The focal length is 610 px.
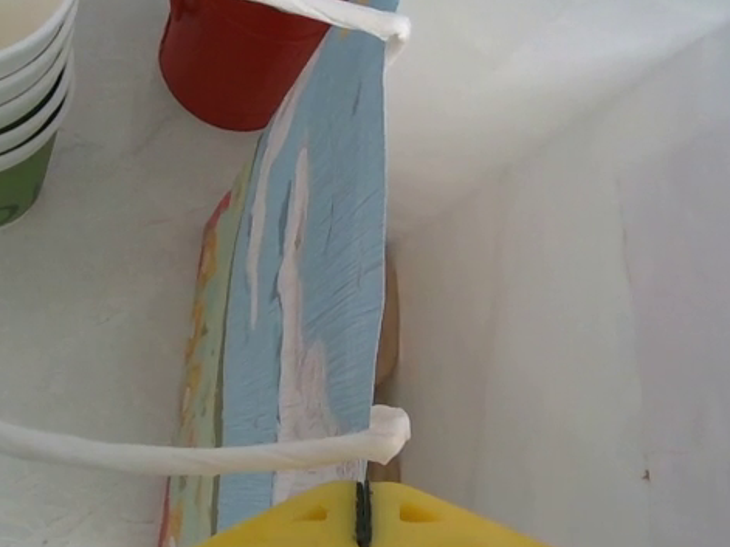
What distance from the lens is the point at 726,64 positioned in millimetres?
186

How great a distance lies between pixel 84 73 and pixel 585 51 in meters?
0.29

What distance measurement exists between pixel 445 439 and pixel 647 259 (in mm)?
131

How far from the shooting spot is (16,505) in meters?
0.28

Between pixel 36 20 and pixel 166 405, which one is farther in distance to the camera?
pixel 166 405

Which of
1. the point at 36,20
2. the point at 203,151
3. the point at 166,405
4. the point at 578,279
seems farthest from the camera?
the point at 203,151

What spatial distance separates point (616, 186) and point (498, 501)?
133 mm

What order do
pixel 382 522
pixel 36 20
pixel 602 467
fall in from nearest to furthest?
1. pixel 382 522
2. pixel 36 20
3. pixel 602 467

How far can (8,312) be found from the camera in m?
0.31

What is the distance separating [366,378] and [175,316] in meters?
0.27

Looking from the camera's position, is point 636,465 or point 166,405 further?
point 166,405

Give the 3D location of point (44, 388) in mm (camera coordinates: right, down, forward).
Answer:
(-163, 58, 304)

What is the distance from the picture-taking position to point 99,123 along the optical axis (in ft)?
1.17

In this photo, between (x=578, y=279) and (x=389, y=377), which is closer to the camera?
(x=578, y=279)

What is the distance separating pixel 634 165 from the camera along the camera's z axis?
211 mm

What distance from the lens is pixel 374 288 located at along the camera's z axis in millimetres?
100

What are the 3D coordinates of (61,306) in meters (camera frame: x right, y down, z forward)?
(-0.161, 0.017, 0.318)

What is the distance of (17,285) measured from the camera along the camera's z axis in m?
0.31

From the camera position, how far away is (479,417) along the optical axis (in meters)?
0.27

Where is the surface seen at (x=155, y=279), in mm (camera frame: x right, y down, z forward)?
(-119, 4, 345)

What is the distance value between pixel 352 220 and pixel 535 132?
16.1cm

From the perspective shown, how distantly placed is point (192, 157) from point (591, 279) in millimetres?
254

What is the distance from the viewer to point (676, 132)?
197mm
